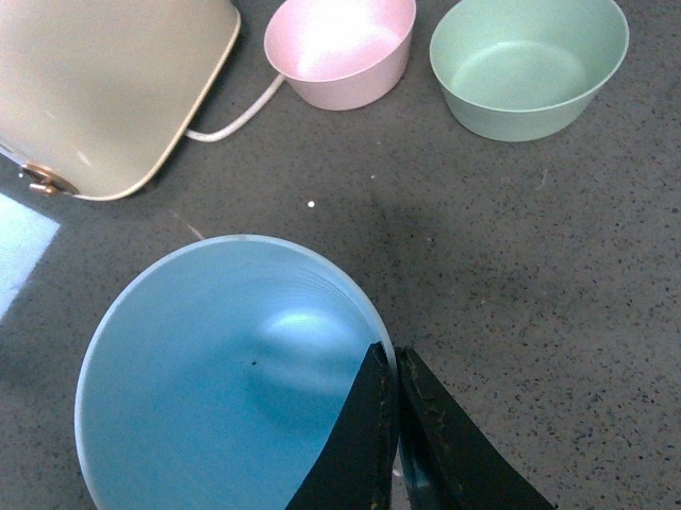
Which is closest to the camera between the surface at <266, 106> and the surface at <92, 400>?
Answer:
the surface at <92, 400>
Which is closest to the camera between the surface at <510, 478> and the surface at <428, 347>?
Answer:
the surface at <510, 478>
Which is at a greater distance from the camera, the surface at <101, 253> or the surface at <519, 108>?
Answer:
the surface at <101, 253>
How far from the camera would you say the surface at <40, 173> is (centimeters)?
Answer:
around 31.2 cm
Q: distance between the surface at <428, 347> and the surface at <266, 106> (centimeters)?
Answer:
around 23.7 cm
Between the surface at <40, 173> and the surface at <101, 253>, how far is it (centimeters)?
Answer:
around 7.2 cm
